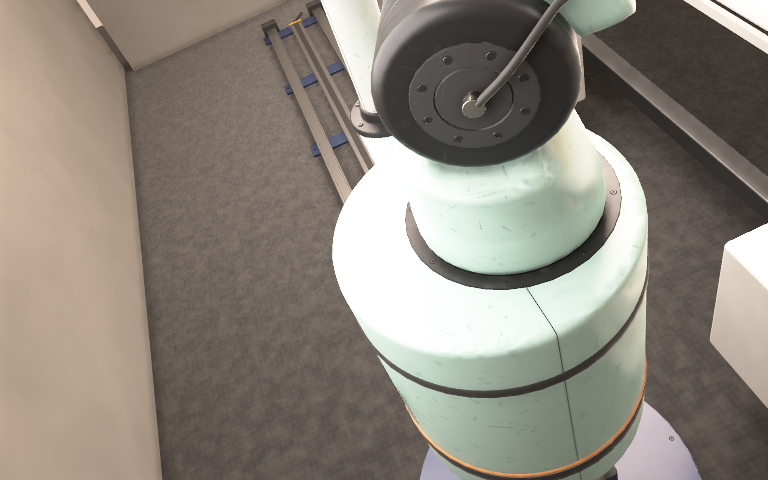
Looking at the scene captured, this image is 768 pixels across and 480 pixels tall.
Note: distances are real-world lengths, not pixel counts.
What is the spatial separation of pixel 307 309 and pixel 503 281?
1413 millimetres

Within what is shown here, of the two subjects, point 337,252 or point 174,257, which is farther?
point 174,257

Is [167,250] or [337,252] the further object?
[167,250]

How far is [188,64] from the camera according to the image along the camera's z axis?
306.7 cm

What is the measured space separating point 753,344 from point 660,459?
0.260m

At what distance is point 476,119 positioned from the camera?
0.445m

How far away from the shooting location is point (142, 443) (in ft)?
5.491

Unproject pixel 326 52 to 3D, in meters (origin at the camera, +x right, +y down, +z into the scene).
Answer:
(-0.245, -0.798, 2.789)

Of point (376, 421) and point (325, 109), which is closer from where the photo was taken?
point (376, 421)

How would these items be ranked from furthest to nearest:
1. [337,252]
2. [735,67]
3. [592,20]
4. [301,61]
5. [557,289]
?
[301,61] > [735,67] > [337,252] > [557,289] > [592,20]

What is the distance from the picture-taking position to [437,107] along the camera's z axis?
440mm

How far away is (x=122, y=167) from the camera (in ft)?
8.247

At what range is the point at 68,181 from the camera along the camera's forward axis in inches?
77.30

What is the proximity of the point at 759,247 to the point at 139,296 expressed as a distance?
1740mm

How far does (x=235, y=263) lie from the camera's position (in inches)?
83.62

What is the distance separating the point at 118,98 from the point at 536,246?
2768 mm

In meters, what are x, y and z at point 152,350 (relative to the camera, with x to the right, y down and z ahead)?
(-0.701, 0.335, 1.985)

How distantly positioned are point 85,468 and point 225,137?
150.6 centimetres

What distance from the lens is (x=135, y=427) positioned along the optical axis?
1.676 meters

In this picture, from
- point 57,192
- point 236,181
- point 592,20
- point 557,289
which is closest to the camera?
point 592,20

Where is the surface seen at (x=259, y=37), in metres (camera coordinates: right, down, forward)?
(-0.577, -0.939, 3.039)

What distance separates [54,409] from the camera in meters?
1.369

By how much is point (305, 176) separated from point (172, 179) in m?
0.578
